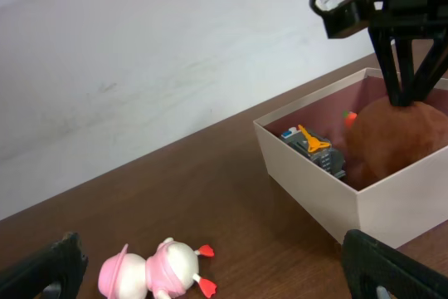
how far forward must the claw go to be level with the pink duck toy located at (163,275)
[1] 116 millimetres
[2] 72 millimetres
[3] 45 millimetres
1
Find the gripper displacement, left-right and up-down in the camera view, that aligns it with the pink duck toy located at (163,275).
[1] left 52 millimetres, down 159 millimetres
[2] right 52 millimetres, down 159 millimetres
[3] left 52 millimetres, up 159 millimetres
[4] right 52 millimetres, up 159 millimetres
1
